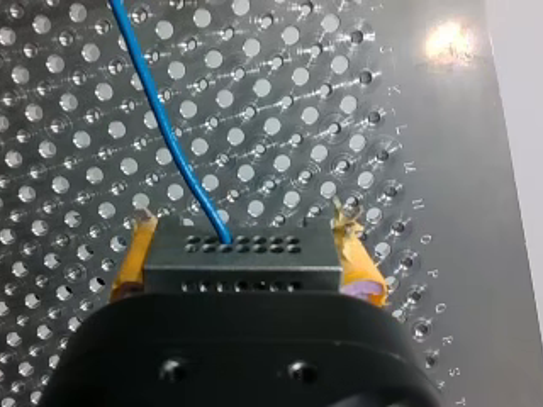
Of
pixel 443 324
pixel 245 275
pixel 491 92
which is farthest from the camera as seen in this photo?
pixel 443 324

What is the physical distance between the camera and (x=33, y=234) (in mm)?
282

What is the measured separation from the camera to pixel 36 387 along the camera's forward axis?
0.303 metres

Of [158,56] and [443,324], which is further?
[443,324]

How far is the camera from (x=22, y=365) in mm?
302

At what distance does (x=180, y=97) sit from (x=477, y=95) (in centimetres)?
14.8

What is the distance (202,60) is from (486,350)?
0.715 feet

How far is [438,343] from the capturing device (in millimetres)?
287

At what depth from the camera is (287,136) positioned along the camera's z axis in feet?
0.869

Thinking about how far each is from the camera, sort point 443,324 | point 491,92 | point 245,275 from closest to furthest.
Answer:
1. point 245,275
2. point 491,92
3. point 443,324

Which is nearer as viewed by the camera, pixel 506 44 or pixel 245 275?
pixel 245 275

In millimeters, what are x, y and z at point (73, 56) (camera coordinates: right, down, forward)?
(-103, -76, 260)

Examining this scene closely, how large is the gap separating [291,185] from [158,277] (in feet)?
0.551

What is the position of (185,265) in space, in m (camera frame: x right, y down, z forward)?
(-0.018, 0.013, 0.108)

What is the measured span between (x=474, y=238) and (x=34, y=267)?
0.243 m

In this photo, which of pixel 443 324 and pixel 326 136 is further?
pixel 443 324

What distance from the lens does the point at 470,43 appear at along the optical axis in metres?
0.252

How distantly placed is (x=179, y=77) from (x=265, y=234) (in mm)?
165

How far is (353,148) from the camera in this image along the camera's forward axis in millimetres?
265

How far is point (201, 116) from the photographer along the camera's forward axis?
0.867ft

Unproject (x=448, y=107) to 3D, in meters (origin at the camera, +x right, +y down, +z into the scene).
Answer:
(0.088, -0.047, 0.259)

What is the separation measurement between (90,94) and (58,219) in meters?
0.073

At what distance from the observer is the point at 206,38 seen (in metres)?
0.255
